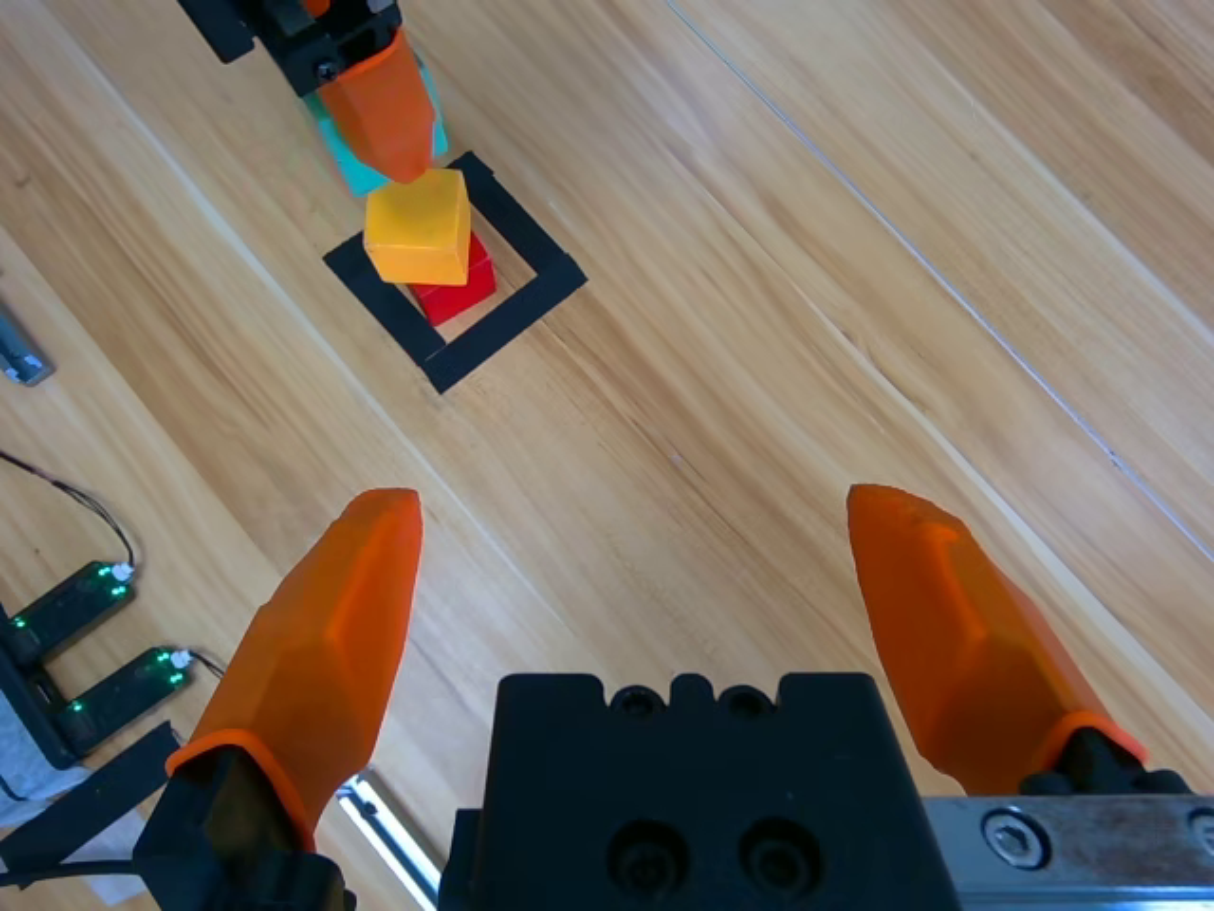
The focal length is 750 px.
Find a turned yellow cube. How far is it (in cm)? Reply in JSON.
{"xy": [420, 223], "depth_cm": 32.4}
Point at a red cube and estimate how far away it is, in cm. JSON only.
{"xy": [444, 302], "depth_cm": 38.7}
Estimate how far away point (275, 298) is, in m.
0.40
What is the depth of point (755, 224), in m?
0.42
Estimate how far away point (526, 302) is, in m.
0.40
